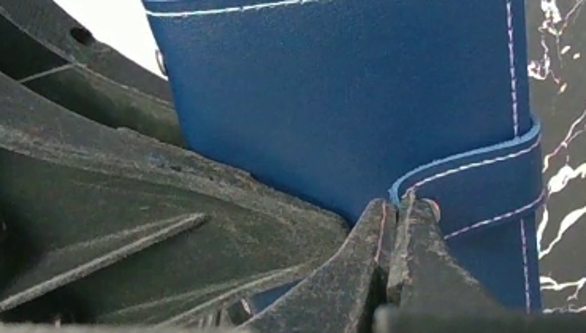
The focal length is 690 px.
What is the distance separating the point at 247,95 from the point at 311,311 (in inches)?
2.92

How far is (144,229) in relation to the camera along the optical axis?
167 mm

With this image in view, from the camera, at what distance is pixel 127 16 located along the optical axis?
0.699m

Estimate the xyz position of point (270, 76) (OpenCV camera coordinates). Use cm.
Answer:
(-0.4, -1.9, 14.8)

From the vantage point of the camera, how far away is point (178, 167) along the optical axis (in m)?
0.159

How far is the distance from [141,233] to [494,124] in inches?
3.30

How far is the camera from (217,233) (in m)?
0.165

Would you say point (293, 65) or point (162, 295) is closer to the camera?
point (293, 65)

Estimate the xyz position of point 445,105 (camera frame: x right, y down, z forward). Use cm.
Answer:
(3.3, -1.3, 14.5)

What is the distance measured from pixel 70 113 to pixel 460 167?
85 millimetres

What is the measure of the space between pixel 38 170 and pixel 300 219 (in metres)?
0.057

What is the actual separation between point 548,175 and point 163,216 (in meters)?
0.328

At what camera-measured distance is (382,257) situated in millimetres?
108

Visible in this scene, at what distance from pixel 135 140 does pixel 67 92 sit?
0.027 metres

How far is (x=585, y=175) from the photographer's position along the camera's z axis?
40.4 centimetres

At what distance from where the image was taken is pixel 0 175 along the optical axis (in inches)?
6.41

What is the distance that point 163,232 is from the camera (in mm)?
164

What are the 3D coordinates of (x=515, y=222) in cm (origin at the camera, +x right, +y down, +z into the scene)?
(5.3, 1.4, 15.8)

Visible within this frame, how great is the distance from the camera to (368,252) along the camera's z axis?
0.355 feet
